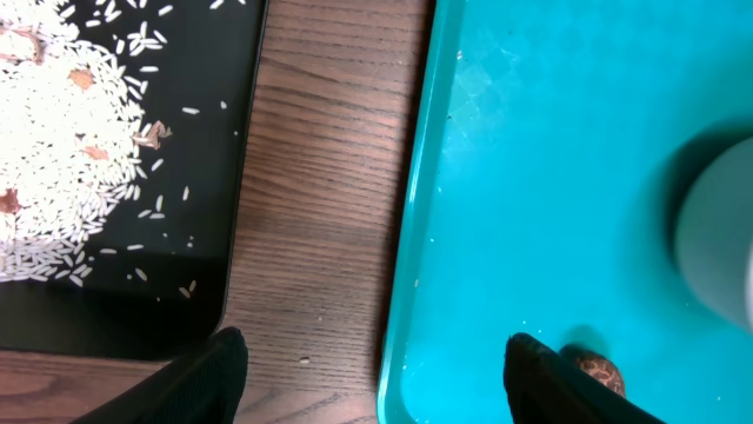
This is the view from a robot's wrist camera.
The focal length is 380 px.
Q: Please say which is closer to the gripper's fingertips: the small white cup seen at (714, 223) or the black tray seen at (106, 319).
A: The black tray
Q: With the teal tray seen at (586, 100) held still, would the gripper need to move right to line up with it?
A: Yep
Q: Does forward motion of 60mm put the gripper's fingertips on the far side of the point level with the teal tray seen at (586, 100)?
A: Nope
